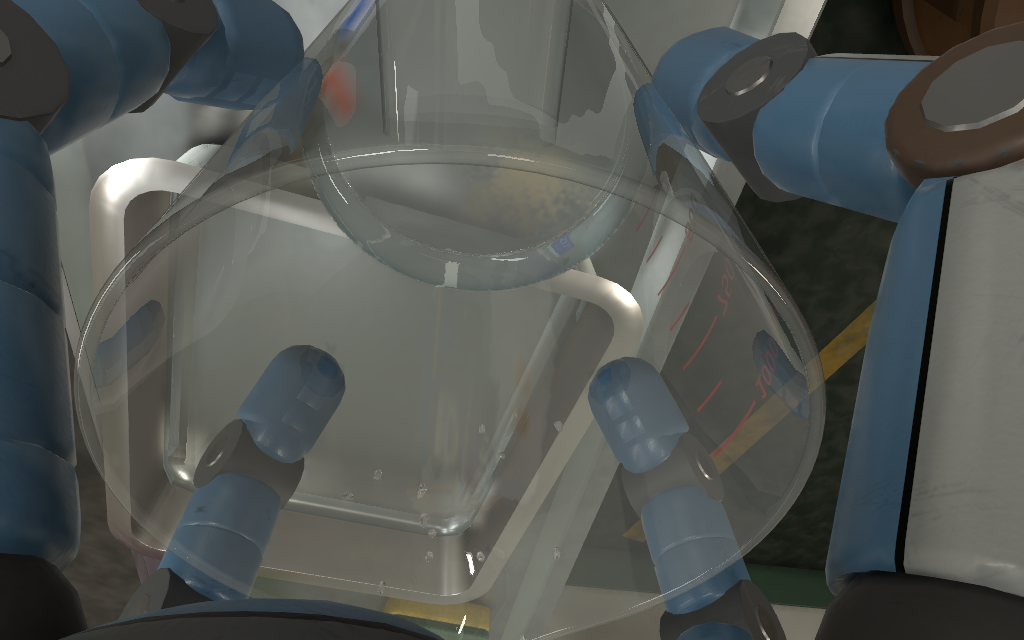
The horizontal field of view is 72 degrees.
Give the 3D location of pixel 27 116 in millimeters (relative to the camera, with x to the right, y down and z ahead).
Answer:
(-51, -21, 74)

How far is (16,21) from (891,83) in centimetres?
10.4

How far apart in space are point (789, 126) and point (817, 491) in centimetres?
196.2

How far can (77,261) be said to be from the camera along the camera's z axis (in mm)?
408

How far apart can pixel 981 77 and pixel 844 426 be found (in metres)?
1.79

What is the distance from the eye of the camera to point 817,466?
178.0 centimetres

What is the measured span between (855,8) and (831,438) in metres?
1.03

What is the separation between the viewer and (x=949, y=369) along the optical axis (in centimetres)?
6.1

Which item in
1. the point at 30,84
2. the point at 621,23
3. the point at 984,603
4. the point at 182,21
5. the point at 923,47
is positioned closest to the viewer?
the point at 984,603

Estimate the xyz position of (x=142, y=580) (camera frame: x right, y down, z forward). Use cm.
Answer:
(-33.1, 23.3, 63.3)

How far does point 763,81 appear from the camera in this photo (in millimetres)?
110

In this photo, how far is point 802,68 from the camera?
0.348 ft

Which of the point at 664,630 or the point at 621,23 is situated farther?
the point at 621,23

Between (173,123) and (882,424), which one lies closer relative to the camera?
(882,424)

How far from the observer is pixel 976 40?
0.270ft

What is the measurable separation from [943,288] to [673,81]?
0.08 meters

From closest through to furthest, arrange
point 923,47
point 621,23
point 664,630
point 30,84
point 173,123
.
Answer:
point 30,84
point 664,630
point 621,23
point 173,123
point 923,47

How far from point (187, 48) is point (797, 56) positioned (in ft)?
0.31

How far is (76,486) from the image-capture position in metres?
0.06

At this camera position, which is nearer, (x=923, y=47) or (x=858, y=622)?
(x=858, y=622)

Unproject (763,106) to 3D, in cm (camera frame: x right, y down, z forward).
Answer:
(3.8, -3.2, 10.7)

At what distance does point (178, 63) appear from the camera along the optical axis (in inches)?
4.42

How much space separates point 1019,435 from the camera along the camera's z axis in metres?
0.06
